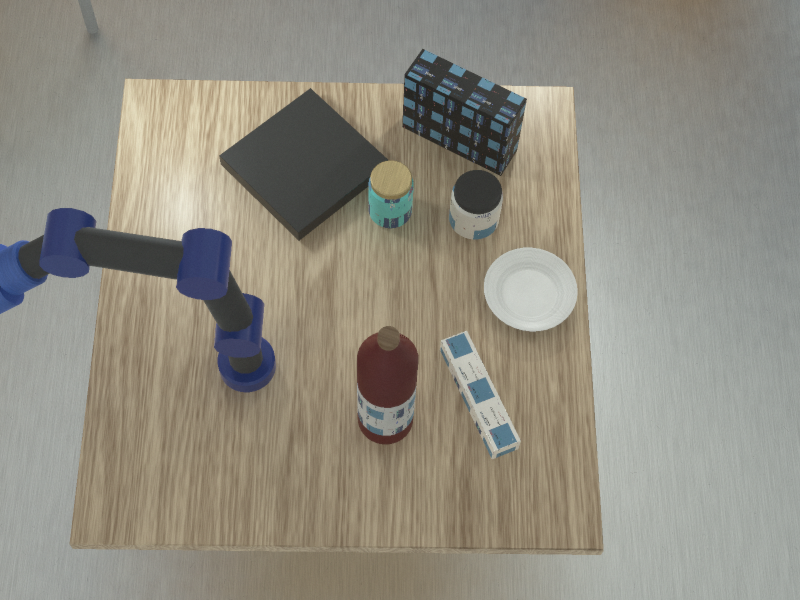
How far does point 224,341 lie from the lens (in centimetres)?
192.4

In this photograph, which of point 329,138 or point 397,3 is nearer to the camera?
point 329,138

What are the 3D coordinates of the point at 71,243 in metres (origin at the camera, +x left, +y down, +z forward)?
(0.454, -0.078, 1.810)

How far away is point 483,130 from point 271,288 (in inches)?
17.32

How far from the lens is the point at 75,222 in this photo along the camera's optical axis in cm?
182.5

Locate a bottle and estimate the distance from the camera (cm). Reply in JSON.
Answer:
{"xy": [386, 385], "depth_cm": 183.9}

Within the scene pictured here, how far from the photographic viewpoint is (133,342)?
2.117 metres

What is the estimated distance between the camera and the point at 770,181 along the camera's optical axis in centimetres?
304.1

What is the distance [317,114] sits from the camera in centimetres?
228.5

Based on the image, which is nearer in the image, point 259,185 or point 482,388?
point 482,388

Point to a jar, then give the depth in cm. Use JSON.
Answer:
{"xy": [476, 204], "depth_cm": 213.3}

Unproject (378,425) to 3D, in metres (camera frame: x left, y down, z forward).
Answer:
(0.032, 0.190, 1.979)

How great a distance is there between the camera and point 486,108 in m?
2.144

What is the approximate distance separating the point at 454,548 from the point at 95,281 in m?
1.248

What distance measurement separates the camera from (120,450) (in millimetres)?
2035

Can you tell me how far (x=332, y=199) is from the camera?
7.248 feet

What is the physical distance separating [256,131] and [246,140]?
0.081 feet

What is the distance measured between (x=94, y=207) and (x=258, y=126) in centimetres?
83.2
